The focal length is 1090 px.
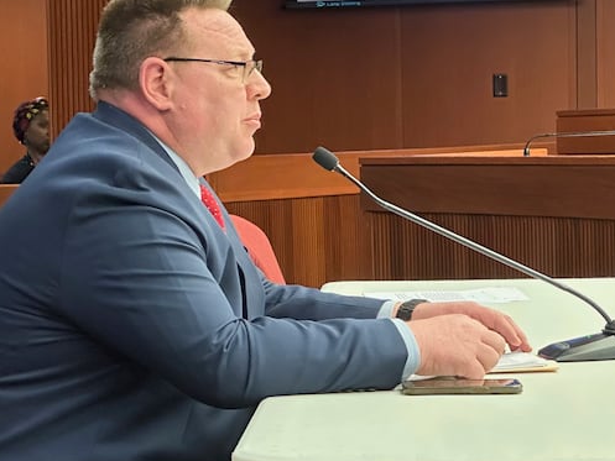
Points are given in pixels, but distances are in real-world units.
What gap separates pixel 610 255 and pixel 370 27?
12.8 ft

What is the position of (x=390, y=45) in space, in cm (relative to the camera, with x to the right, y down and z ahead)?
(53, -118, 697)

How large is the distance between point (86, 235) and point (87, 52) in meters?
2.73

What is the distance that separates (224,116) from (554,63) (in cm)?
568

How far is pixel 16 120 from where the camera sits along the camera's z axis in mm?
5459

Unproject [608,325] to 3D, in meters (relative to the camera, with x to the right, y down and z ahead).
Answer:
(0.44, 0.14, 1.60)

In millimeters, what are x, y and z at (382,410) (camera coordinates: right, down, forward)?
(86, 205, 1245)

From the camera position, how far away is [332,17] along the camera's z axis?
22.7 feet

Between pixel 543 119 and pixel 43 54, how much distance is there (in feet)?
12.3

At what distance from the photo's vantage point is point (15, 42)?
814cm

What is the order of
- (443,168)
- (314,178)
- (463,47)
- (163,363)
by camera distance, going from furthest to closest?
(463,47) → (314,178) → (443,168) → (163,363)

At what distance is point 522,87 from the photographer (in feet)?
22.9

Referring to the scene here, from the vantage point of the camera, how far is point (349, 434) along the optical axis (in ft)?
3.74

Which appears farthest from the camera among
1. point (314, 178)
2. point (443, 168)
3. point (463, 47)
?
point (463, 47)

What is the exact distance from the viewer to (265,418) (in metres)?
1.21

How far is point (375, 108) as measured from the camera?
701 centimetres

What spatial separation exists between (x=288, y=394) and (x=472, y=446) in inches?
12.1

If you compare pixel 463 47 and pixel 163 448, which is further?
pixel 463 47

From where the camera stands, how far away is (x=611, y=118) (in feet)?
12.2

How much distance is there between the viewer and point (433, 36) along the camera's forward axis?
6962 millimetres

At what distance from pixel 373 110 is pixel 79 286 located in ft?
19.0

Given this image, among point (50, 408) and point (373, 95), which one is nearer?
point (50, 408)
